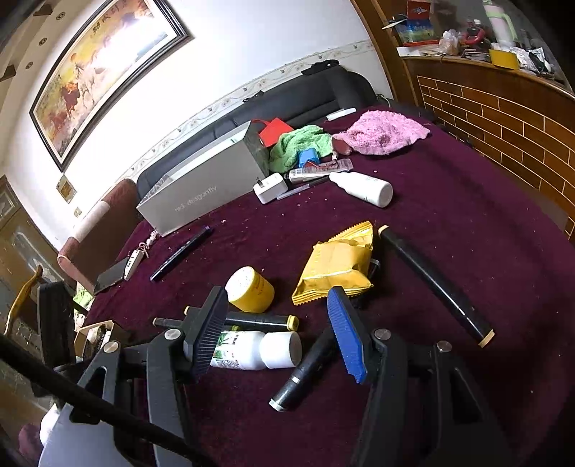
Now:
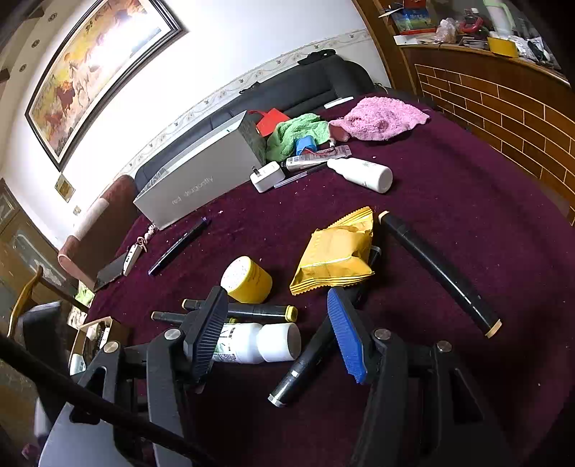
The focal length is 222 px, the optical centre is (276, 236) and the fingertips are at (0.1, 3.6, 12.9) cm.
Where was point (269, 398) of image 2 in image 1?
[270, 403]
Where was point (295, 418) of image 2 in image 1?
[296, 422]
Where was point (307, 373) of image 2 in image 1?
[307, 379]
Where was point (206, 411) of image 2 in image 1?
[208, 415]
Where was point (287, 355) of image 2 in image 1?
[288, 362]
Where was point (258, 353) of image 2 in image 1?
[260, 360]
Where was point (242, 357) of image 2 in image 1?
[245, 363]
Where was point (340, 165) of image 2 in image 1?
[342, 179]
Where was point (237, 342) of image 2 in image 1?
[240, 349]
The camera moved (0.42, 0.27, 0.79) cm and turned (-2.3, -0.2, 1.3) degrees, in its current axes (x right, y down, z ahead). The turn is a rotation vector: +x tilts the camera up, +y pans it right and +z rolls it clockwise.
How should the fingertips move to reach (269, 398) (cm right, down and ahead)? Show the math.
In image 1: (270, 403)
Lens distortion: too large to triangulate
Depth by eye ≈ 12.6 cm
Right of the camera ≈ -0.5 cm
Down from the camera ≈ 11.5 cm
From the fingertips = (right, down, depth) − fingertips = (-0.5, 11.5, 12.6) − (0.1, 3.6, 12.9) = (-0.6, 7.9, -0.3) cm
Is that point where the fingertips would close? no
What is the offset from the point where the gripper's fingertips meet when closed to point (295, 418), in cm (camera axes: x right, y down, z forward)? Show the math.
In image 1: (296, 422)
Lens distortion: too large to triangulate
Depth by eye ≈ 11.6 cm
Right of the camera ≈ 1.4 cm
Down from the camera ≈ 12.8 cm
From the fingertips = (right, down, depth) − fingertips = (1.4, 12.8, 11.6) − (0.1, 3.6, 12.9) = (1.3, 9.2, -1.3) cm
Is that point where the fingertips would close? no
